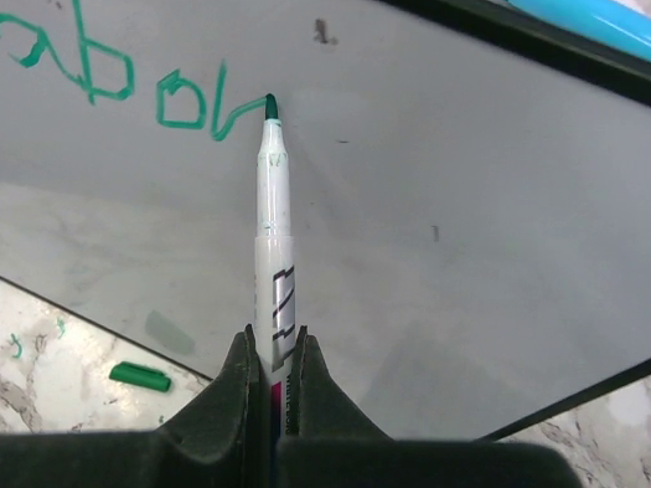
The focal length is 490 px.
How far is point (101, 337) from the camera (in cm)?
35.8
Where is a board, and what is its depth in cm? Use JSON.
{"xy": [494, 207], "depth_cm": 12.5}
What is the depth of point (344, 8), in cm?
9.9
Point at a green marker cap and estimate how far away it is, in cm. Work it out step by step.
Pixel: (130, 373)
Edge pixels: (112, 369), (170, 382)
Span in pixels = sqrt((170 - 112)^2 + (382 - 369)^2) = 59 px
Real span: about 4.3 cm
Depth = focal length * real span / span in pixels = 490 * 4.3 / 59 = 35.7 cm
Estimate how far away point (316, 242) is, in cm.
16.8
